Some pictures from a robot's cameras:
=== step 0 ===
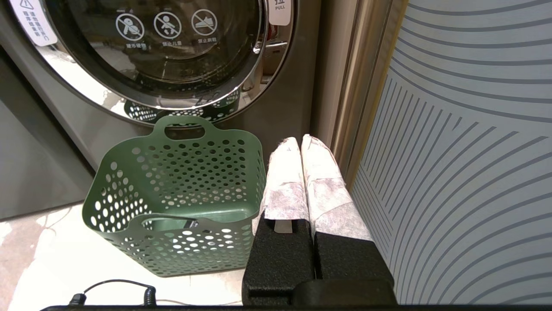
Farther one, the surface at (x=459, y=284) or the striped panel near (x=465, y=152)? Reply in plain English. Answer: That would be the surface at (x=459, y=284).
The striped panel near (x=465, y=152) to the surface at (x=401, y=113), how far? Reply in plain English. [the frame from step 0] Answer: They're about 10 cm apart.
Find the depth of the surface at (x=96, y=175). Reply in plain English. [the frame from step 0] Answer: Somewhere near 61 cm.
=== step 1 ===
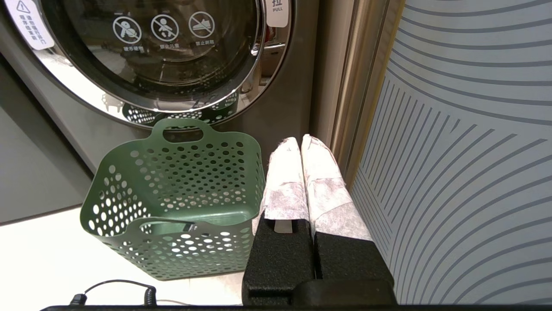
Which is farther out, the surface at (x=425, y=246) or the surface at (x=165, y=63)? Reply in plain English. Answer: The surface at (x=165, y=63) is the more distant one.
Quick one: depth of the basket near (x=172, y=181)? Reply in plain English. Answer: I'd estimate 80 cm.
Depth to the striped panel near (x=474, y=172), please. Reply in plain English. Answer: Looks like 24 cm.
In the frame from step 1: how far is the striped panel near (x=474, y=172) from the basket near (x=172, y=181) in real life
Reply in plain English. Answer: Around 73 cm, point to point.
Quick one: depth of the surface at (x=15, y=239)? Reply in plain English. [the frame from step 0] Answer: Roughly 83 cm from the viewpoint.
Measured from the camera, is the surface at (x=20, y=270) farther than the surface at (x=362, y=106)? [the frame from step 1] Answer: yes
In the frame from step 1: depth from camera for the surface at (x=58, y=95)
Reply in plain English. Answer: The depth is 62 cm.
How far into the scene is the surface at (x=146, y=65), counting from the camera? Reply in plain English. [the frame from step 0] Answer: I'd estimate 61 cm.
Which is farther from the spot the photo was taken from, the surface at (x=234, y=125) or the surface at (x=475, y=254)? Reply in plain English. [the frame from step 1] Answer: The surface at (x=234, y=125) is the farther one.
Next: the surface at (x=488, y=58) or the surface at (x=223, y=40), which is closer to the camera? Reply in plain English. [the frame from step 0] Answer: Going with the surface at (x=488, y=58).
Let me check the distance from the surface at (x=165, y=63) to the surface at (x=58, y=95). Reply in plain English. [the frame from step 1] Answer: Roughly 25 cm.
